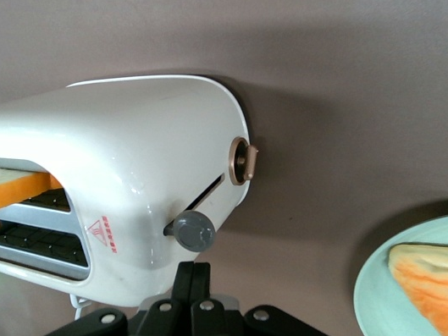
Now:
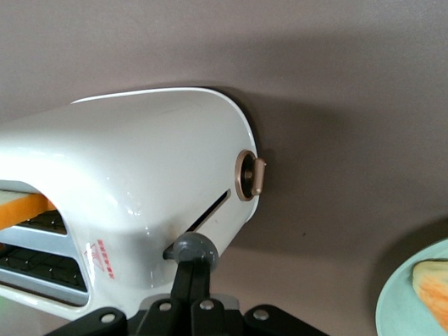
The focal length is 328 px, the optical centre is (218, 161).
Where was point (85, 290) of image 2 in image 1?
[86, 265]
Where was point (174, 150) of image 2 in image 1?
[174, 134]
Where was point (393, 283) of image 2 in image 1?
[371, 264]
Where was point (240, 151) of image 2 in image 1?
[234, 138]
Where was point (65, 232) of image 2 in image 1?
[68, 209]
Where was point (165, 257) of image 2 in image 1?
[165, 233]
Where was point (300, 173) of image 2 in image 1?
[289, 161]
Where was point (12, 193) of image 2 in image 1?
[16, 171]
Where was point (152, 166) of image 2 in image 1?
[153, 148]
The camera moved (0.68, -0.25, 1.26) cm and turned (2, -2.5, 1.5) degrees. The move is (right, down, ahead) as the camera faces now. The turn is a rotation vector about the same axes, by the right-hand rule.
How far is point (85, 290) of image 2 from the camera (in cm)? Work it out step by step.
In image 1: (86, 265)
Lens distortion: small
With the camera's turn undone = (86, 265) rotated by (-2, 2.5, -1.5) degrees = (104, 279)
Shift in x = 104 - 85 = 19 px
Pixels from centre = 104 - 218 = -114 px
Depth = (focal length * move right - pixels from centre * move ahead) / shift = (328 * 0.68 - (-114) * 1.26) / 19 = (223.04 - (-143.64)) / 19 = 366.68 / 19 = 19.3 cm
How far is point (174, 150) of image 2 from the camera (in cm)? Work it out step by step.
In image 1: (174, 134)
Lens distortion: small
With the camera's turn undone = (174, 134) rotated by (-2, 2.5, -1.5) degrees = (188, 147)
Shift in x = 188 - 174 = 14 px
Pixels from centre = 188 - 218 = -30 px
Depth = (focal length * move right - pixels from centre * move ahead) / shift = (328 * 0.68 - (-30) * 1.26) / 14 = (223.04 - (-37.8)) / 14 = 260.84 / 14 = 18.6 cm
